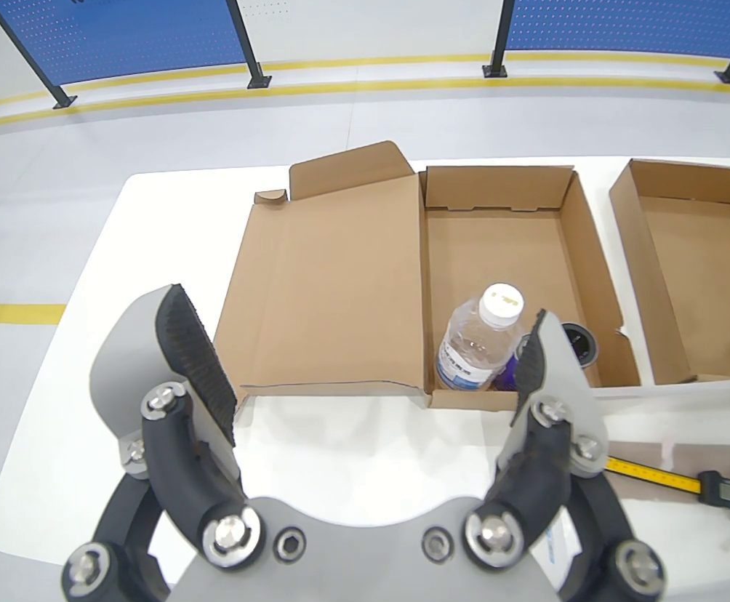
Input: Estimate the true distance between the bottle seen at (479, 340) and pixel (678, 66).
Output: The bottle seen at (479, 340) and pixel (678, 66) sit about 2909 millimetres from each other.
Input: Of pixel (50, 382) and pixel (678, 66), is the latter farther from the camera? Yes or no?
Output: yes
Input: Is the bottle seen at (479, 340) nearer to the camera than pixel (71, 286), or the other way round?
Output: Pixel (71, 286) and the bottle seen at (479, 340) differ in depth, and the closer of them is the bottle seen at (479, 340).
Input: How far back from the lens is pixel (313, 75)?
Output: From the lens, pixel (313, 75) is about 2197 millimetres away.
